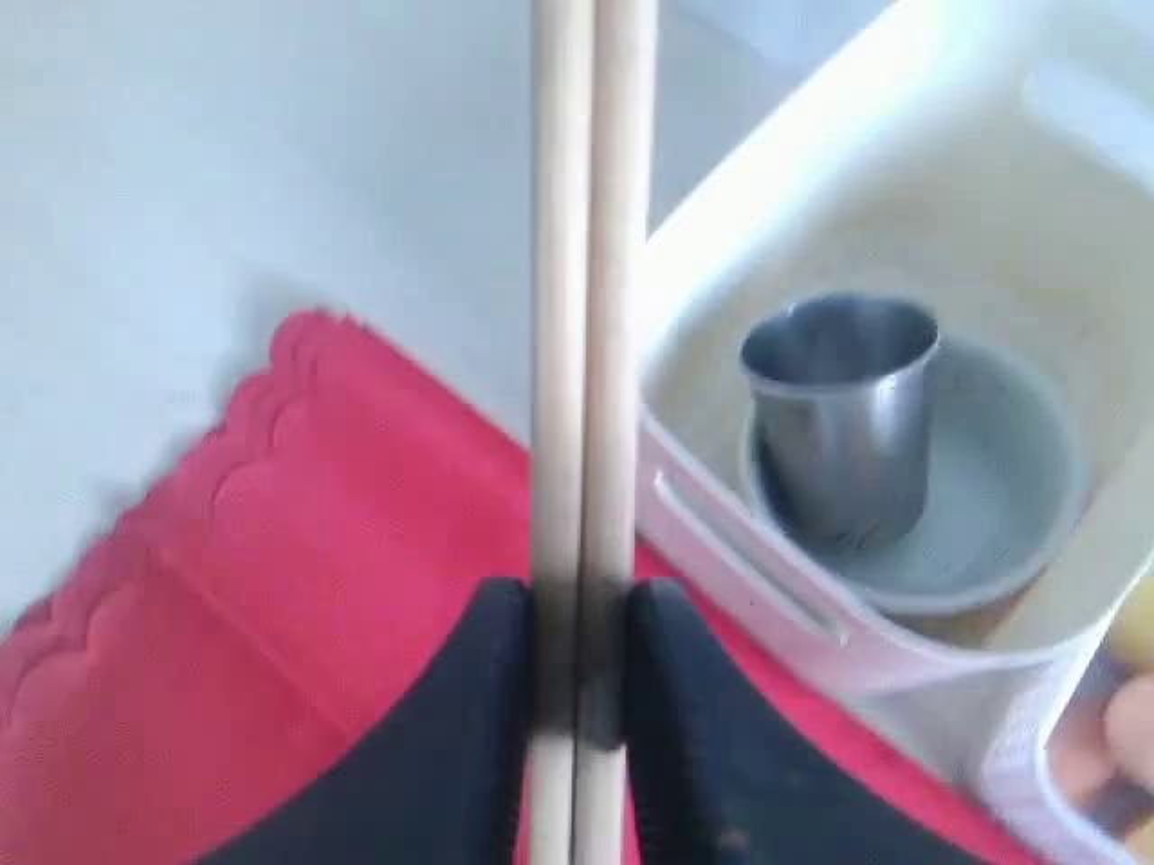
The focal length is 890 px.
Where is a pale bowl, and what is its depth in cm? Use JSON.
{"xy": [1012, 525], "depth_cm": 36.7}
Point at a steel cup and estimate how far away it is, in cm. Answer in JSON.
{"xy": [846, 422], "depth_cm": 33.3}
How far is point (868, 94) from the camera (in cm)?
36.8
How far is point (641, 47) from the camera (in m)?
0.09
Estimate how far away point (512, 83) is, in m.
0.52
